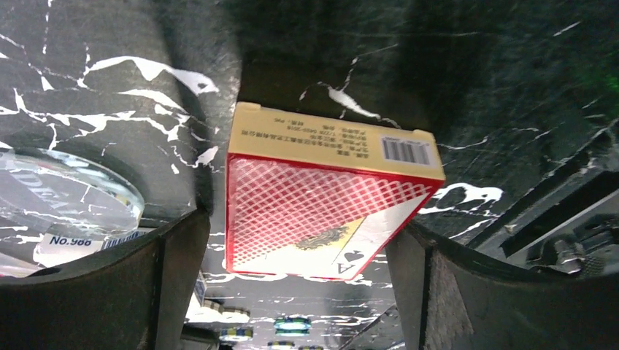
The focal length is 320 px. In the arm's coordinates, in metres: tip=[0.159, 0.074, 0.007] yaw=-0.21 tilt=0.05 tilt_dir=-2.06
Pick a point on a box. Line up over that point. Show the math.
Box: pixel (331, 179)
Spot straight below the gripper: (293, 215)
Gap right in the image ≈ 0.014 m
Gap up in the image ≈ 0.056 m
Image right, in the arm's axes = (cos(yaw), sin(yaw)) = (cos(-0.21), sin(-0.21)) = (0.978, -0.208)
Image up, in the arm's axes = (-sin(yaw), cos(yaw)) = (0.208, 0.978)
Move = gap right × image right + gap up × image up = 0.014 × (0.978, -0.208) + 0.056 × (0.208, 0.978) = (0.025, 0.052) m
Goal = tip + move = (0.159, 0.074) + (0.025, 0.052) = (0.184, 0.126) m
Length of the move = √(0.025² + 0.052²) = 0.058 m
Lined up before moving (within 0.02 m)? 0.058 ≥ 0.02, so no
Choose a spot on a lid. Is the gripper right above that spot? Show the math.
Lid: pixel (67, 198)
Spot straight below the gripper: (293, 215)
Gap right in the image ≈ -0.090 m
Gap up in the image ≈ 0.024 m
Image right, in the arm's axes = (cos(yaw), sin(yaw)) = (cos(-0.21), sin(-0.21)) = (0.978, -0.208)
Image up, in the arm's axes = (-sin(yaw), cos(yaw)) = (0.208, 0.978)
Move = gap right × image right + gap up × image up = -0.090 × (0.978, -0.208) + 0.024 × (0.208, 0.978) = (-0.083, 0.042) m
Goal = tip + move = (0.159, 0.074) + (-0.083, 0.042) = (0.076, 0.116) m
Length of the move = √((-0.083)² + 0.042²) = 0.093 m
Lined up (within 0.02 m)? 0.093 ≥ 0.02, so no
